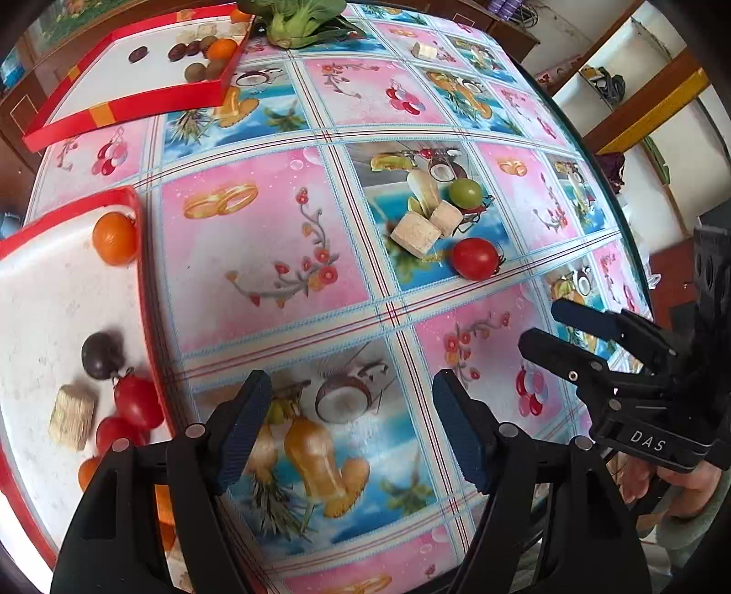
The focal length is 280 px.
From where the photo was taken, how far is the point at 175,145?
170mm

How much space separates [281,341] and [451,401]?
103mm

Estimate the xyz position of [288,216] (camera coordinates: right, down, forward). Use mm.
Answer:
(-41, -55, 178)

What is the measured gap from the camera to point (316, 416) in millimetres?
153

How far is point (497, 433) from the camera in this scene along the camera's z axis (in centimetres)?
7.0

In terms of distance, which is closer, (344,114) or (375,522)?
(375,522)

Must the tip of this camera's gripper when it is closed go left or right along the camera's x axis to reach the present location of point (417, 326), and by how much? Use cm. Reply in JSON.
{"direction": "right", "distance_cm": 4.4}

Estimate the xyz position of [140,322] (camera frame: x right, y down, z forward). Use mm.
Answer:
(-130, 14, 138)

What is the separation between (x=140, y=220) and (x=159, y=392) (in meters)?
0.100

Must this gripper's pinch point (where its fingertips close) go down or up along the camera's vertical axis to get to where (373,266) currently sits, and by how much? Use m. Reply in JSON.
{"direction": "up", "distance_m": 0.056}

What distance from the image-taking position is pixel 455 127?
239 millimetres

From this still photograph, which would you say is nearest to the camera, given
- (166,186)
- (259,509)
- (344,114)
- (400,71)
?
(259,509)

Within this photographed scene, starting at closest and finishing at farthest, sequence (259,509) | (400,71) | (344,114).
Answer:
(259,509)
(344,114)
(400,71)

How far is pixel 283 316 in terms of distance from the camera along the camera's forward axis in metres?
0.163

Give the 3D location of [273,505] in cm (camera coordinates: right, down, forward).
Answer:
(-4.7, 12.5, 13.3)

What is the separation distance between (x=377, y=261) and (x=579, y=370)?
139 mm

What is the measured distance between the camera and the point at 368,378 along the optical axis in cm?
16.5

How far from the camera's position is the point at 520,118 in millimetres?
292

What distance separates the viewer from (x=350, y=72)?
0.230m

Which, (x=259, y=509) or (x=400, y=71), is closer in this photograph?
(x=259, y=509)

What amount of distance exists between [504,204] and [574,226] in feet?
0.436

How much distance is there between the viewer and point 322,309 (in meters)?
0.169

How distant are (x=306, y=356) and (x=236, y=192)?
12.0 cm

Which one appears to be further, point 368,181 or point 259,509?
point 368,181

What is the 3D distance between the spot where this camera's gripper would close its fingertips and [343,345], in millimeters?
37

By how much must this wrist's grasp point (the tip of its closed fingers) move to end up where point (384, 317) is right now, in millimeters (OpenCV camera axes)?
(21, -23, 46)

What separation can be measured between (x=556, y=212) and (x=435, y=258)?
7.96 inches
